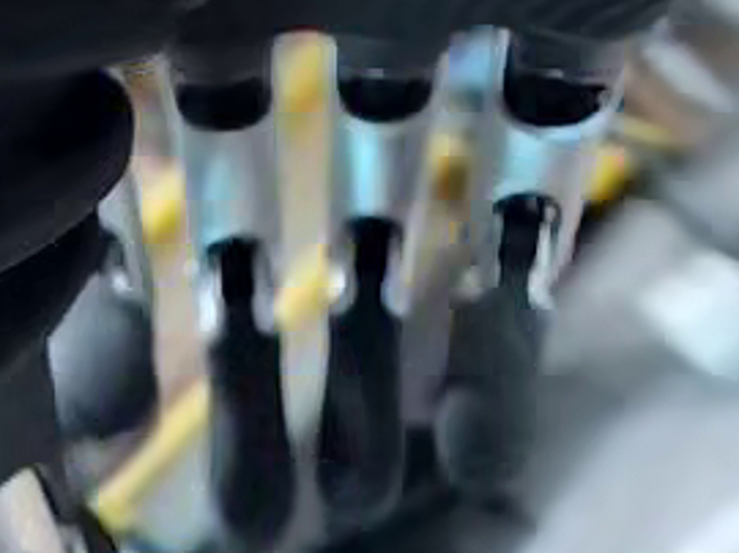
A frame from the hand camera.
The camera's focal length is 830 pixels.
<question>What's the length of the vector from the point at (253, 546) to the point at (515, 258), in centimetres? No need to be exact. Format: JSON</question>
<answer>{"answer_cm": 6}</answer>
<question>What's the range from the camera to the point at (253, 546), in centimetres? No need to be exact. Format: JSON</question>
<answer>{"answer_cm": 14}</answer>
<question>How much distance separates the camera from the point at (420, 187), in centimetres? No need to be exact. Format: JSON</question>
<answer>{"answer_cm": 12}</answer>
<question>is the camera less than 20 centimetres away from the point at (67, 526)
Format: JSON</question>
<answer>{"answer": true}</answer>
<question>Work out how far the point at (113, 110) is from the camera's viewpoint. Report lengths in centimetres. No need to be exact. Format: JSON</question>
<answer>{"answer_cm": 7}</answer>
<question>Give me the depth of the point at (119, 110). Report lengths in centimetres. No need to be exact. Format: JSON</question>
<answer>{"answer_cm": 7}</answer>
